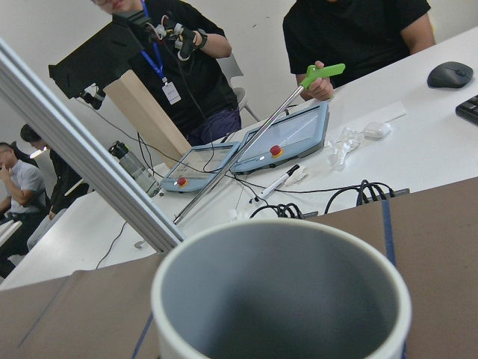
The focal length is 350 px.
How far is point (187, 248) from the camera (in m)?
0.13
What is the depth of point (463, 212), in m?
0.42
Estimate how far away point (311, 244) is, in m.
0.15
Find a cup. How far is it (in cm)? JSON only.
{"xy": [278, 288], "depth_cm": 15.9}
